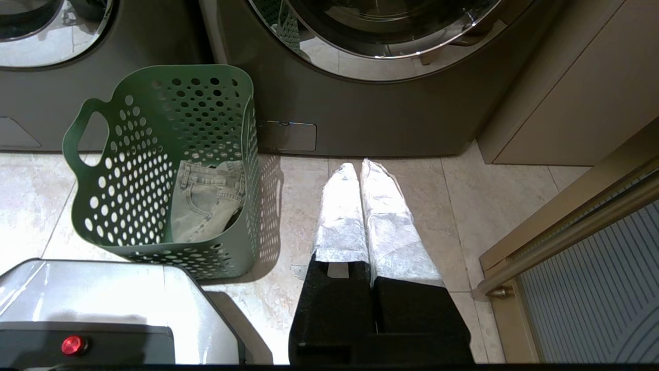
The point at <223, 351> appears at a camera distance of 47.2 centimeters.
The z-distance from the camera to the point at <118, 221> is 60.7 centimeters.
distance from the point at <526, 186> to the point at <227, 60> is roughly 86.8 centimeters
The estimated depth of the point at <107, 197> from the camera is 58.0 centimeters.
